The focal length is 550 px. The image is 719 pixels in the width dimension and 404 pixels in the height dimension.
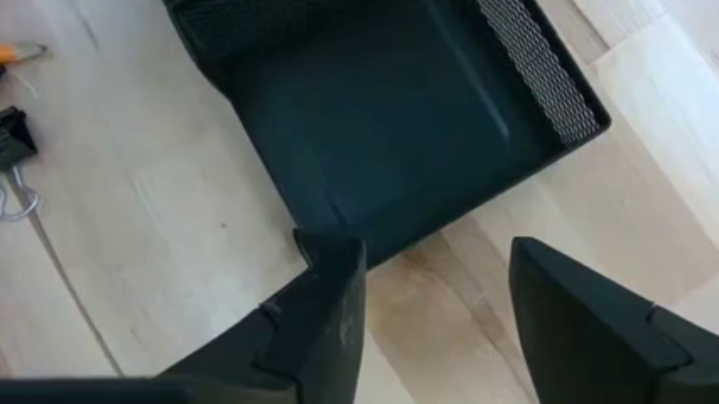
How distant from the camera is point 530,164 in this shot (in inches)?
8.36

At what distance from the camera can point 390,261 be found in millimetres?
213

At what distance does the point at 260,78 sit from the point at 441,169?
0.081 m

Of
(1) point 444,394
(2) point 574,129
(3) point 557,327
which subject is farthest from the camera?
(1) point 444,394

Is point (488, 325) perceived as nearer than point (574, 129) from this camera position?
No

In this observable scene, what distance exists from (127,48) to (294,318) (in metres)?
0.193

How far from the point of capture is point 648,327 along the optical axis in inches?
2.72

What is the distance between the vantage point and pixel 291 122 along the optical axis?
0.721 ft

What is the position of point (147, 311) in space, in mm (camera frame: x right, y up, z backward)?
(-79, -41, -216)

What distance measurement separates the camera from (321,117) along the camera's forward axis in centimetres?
22.0

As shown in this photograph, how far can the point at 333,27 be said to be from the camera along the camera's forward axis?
22.3cm

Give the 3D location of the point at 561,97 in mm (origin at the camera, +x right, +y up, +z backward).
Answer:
(69, 36, -181)

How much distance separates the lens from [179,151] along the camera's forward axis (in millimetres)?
222

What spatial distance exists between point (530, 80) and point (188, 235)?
5.63 inches

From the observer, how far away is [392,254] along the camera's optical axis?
205 millimetres

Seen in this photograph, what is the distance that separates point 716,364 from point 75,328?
0.712 feet

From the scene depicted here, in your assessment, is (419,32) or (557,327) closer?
(557,327)

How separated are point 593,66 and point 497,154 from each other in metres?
0.055

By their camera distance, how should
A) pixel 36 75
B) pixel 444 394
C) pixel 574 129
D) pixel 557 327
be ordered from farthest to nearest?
pixel 36 75, pixel 444 394, pixel 574 129, pixel 557 327

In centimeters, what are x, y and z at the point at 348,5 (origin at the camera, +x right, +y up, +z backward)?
(-0.4, 8.1, -22.4)

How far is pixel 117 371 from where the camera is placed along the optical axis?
0.703 feet

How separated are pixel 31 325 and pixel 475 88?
0.193 meters

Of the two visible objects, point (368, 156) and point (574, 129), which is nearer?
point (574, 129)
